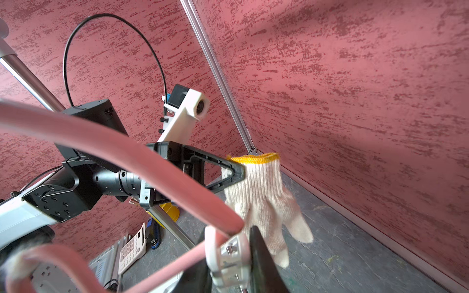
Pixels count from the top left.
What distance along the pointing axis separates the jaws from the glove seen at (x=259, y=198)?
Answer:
Approximately 0.081 meters.
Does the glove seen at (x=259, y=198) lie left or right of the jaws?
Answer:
I'd say right.
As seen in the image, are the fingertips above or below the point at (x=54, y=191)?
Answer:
In the image, the fingertips are below the point at (x=54, y=191).
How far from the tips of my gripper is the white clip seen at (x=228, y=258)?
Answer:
0.022 meters from the fingertips.
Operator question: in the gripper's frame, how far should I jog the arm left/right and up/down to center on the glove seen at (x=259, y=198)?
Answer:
The gripper should go 0.031 meters to the right and 0.051 meters down.
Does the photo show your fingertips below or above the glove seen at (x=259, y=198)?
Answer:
In the photo, the fingertips are below the glove seen at (x=259, y=198).
